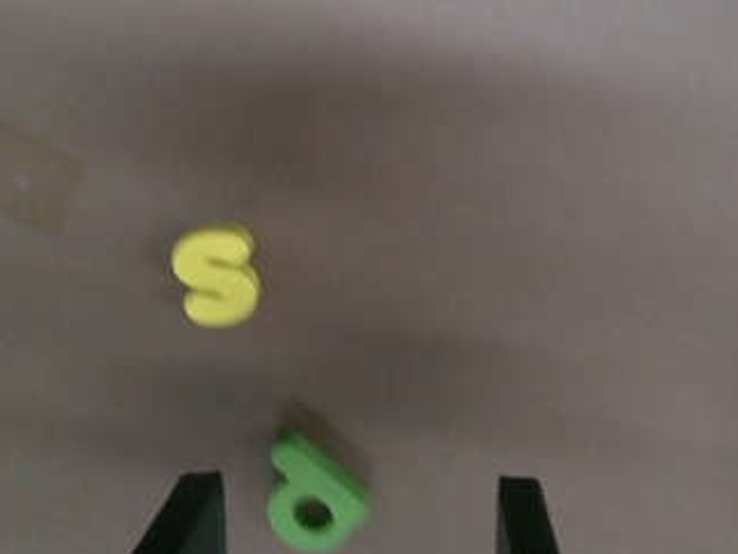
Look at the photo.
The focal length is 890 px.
**Hey, which is nearer the camera, point (212, 499) or point (191, 109)?**
Point (212, 499).

